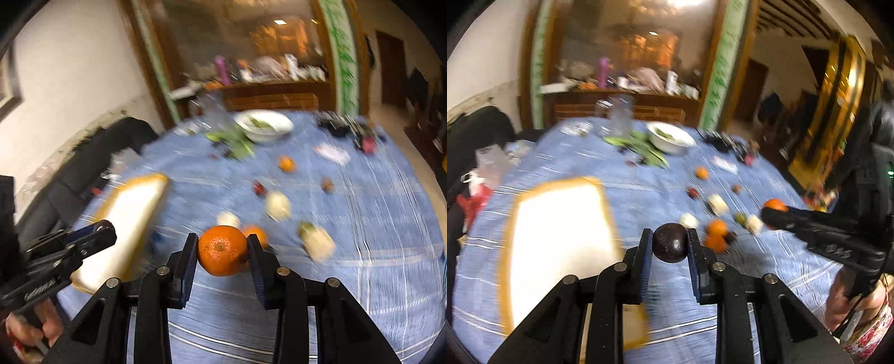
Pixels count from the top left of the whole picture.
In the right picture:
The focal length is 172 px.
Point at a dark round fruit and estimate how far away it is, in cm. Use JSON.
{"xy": [670, 247], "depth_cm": 11.0}
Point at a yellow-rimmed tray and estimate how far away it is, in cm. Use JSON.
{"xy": [558, 224], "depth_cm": 26.0}
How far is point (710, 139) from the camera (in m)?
0.65
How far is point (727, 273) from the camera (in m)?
0.07
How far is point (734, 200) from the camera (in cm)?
41.0
